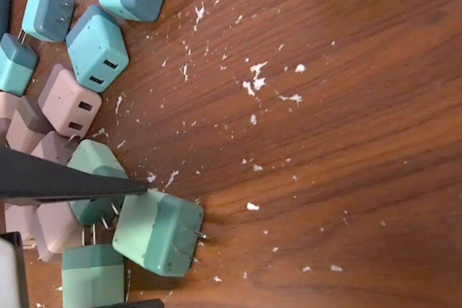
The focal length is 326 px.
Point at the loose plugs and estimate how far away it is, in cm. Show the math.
Pixel: (95, 46)
Edges: (69, 57), (123, 40)
Size in the image = √((123 - 69)² + (57 - 40)²) = 57 px
True size ≈ 4.7 cm
Distance from the camera = focal length × true size / size in the image = 326 × 4.7 / 57 = 26.9 cm
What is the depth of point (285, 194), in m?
0.173
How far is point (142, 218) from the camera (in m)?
0.197
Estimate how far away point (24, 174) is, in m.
0.150
